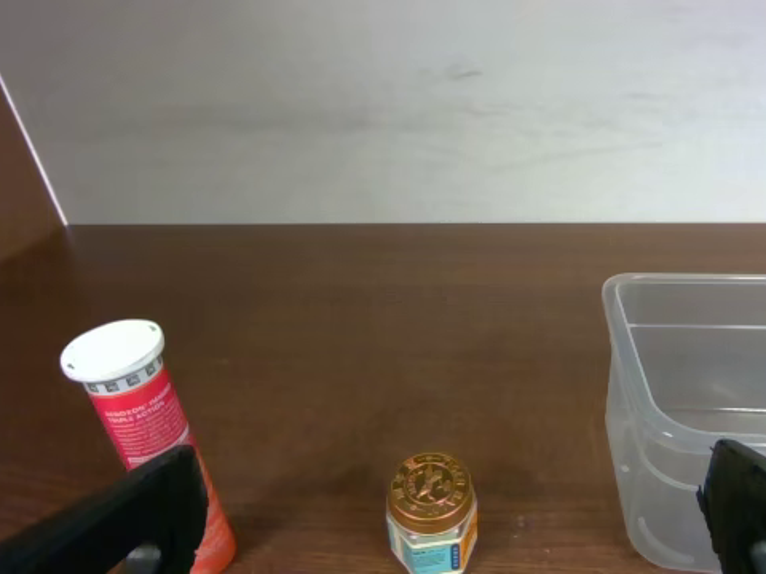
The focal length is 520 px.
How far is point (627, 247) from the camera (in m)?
0.57
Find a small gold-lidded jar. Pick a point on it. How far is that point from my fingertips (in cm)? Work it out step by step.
Where the fingertips would meet: pixel (455, 471), depth ≈ 9.5 cm
Small gold-lidded jar: pixel (431, 496), depth ≈ 23.8 cm
Forward = object depth − fingertip depth = 23.8 − 9.5 = 14.3 cm
Right of the fingertips ≈ -1.2 cm
Down from the fingertips ≈ 6.2 cm
Straight-line distance = √(forward² + right² + down²) = √(14.3² + (-1.2)² + 6.2²) = 15.6 cm
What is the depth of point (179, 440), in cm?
21.8
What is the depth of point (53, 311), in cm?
49.4
